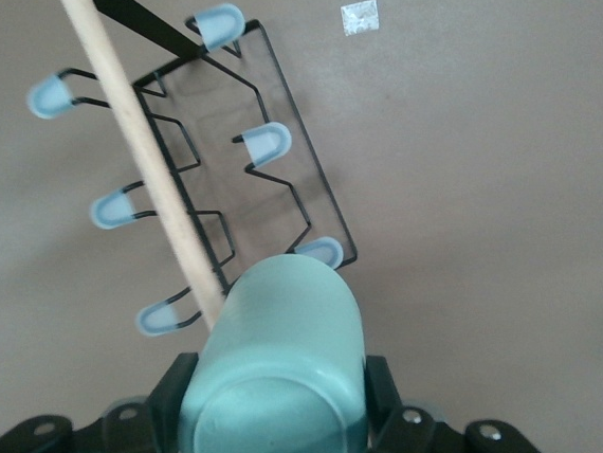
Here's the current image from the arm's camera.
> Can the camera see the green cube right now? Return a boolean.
False
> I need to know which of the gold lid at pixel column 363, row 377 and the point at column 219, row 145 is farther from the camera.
No gold lid visible
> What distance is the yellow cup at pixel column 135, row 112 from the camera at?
No yellow cup in view
> Distance from the point at column 529, row 306 to the mint green cup at pixel column 274, row 376?
326 millimeters
> Give me the range from the camera to the point at column 76, row 167.
406 millimeters
